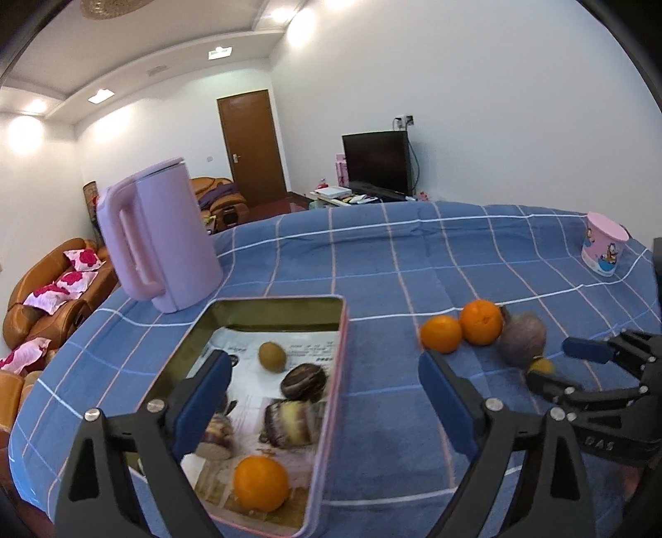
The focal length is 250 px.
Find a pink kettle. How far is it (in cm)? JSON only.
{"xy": [161, 236], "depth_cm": 28.9}
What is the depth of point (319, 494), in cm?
9.8
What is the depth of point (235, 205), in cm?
299.5
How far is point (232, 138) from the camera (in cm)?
346.8
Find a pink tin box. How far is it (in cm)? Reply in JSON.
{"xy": [331, 397], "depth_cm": 14.3}
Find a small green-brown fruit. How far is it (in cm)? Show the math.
Pixel: (272, 356)
Endpoints: (257, 353), (286, 360)
Size in the image = sqrt((286 - 257)**2 + (360 - 353)**2) = 30 px
Real size ~ 2.7 cm
Depth = focal length * real size / size in the image = 250 * 2.7 / 30 = 22.5 cm
